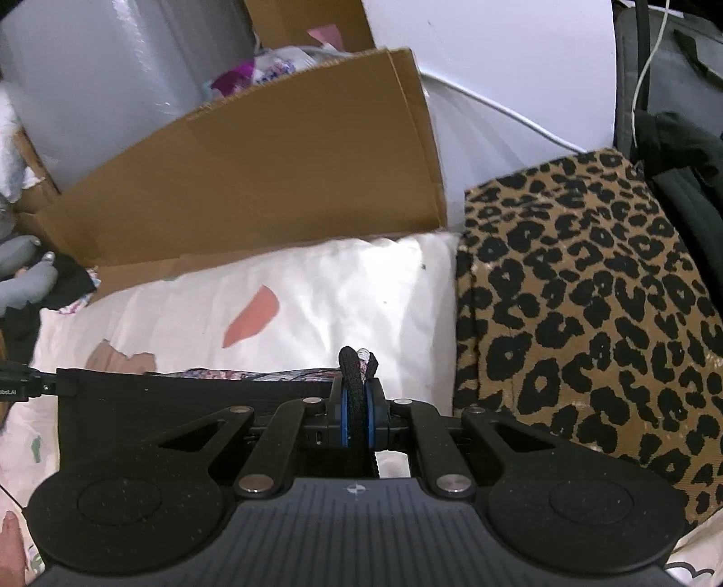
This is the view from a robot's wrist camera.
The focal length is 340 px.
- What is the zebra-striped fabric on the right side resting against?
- The fabric on the right has leopard spots, not zebra stripes, and it is next to a white surface.
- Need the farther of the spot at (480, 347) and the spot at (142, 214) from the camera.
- the spot at (142, 214)
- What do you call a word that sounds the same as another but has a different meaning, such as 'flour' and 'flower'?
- A word like that is called a homophone.
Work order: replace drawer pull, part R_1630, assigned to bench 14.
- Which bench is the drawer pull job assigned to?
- Bench 14
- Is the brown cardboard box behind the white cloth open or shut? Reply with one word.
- Open
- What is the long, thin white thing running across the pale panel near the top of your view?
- A white cable
